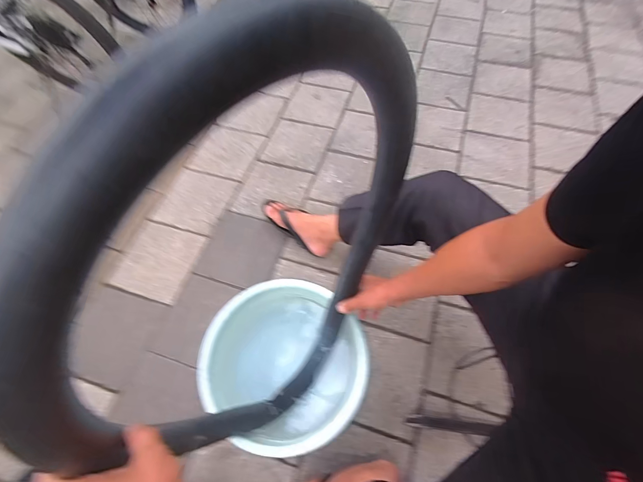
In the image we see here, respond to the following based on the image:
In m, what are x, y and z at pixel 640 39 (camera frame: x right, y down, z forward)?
(1.532, -0.967, 1.533)

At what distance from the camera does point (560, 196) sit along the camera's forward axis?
35.1 cm

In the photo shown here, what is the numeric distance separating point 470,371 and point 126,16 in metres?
2.082

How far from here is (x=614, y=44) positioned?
1.547 m

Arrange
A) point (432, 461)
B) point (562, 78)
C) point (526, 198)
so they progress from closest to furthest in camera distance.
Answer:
point (432, 461), point (526, 198), point (562, 78)

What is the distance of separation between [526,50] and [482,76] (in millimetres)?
337

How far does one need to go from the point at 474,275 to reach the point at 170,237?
94.7cm

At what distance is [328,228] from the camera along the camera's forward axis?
93.8 centimetres

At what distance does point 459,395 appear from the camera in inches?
32.12

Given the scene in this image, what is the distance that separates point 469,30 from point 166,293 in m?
1.884

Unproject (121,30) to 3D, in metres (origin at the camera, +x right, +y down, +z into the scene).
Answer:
(-1.034, -1.085, 1.645)

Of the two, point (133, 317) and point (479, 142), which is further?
point (479, 142)

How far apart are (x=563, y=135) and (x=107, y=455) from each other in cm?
160.3

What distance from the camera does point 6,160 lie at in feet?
4.093

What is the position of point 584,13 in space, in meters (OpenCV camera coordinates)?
(1.384, -1.198, 1.682)

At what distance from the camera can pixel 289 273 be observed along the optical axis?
100.5 cm

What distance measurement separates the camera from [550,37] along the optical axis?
159.7 centimetres

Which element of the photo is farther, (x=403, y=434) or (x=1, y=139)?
(x=1, y=139)

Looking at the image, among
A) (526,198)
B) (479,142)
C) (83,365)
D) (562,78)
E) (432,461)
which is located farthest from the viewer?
(562,78)

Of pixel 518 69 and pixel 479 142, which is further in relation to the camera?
pixel 518 69

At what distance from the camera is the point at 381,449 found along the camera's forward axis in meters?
0.761

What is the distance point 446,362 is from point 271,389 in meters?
0.472

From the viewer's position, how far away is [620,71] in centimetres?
142.5
